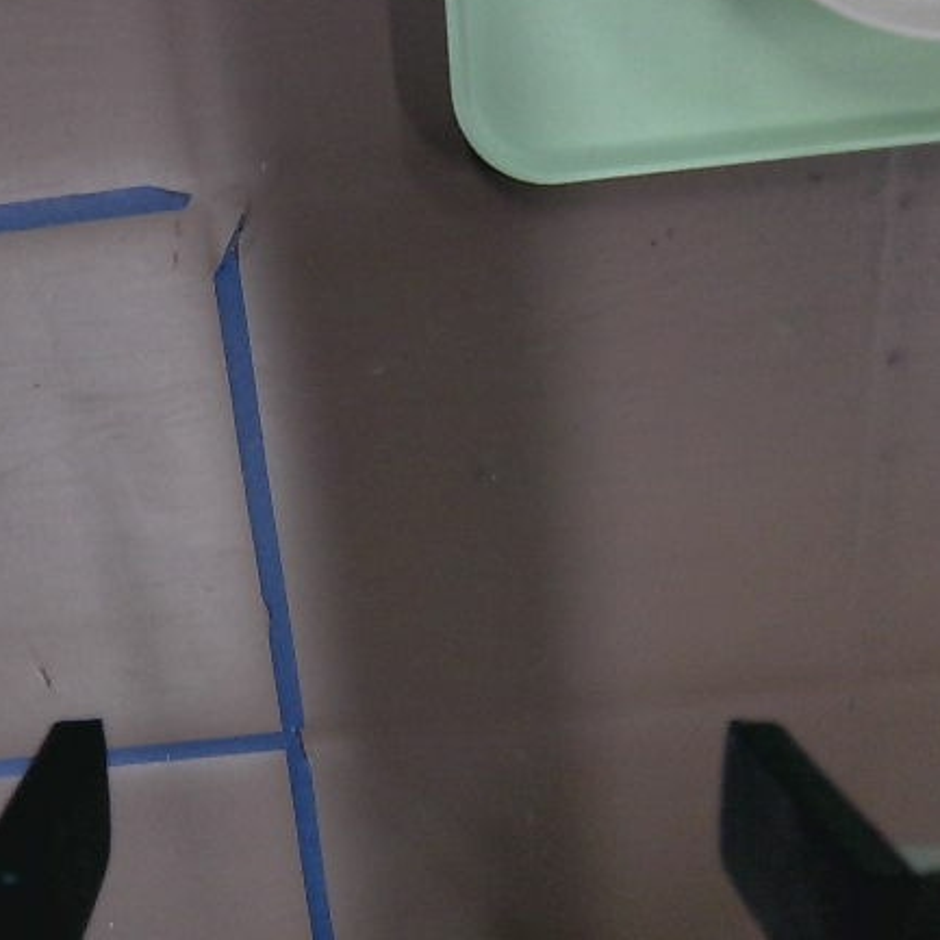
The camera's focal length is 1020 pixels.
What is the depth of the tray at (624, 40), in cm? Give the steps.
Actual size ≈ 16.1 cm
Edge pixels: (450, 40), (917, 40)
Apparent size = 917 - 450 = 467 px
Distance from the camera = focal length × actual size / apparent size = 1020 × 16.1 / 467 = 35.2 cm
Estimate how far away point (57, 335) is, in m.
0.382
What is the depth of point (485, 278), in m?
0.377
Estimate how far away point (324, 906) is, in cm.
48.9
